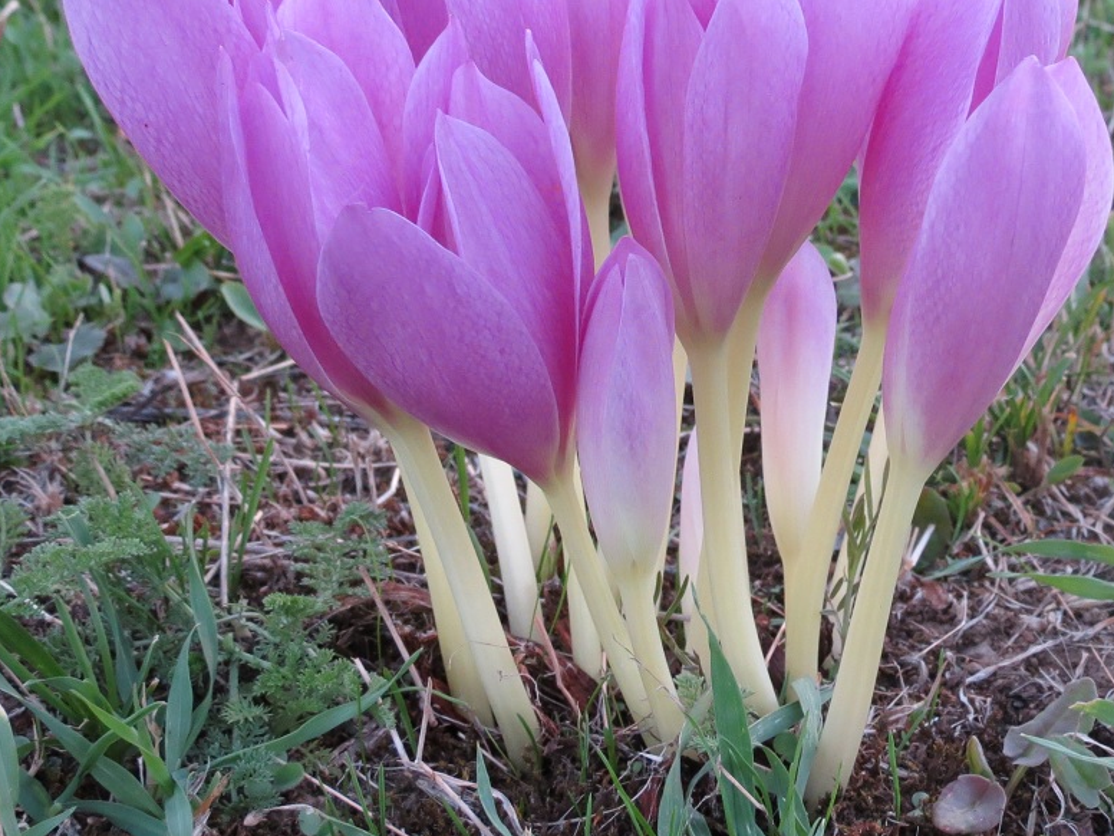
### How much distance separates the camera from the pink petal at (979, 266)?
The z-distance from the camera to the pink petal at (979, 266) is 24.7cm.

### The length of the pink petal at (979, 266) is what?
Along its longest axis, the pink petal at (979, 266) measures 5.9cm.

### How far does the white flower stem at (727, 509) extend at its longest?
Judging from the image, the white flower stem at (727, 509) is about 6.8cm long.

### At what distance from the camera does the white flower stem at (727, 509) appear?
Judging by eye, the white flower stem at (727, 509) is 28.5cm from the camera.

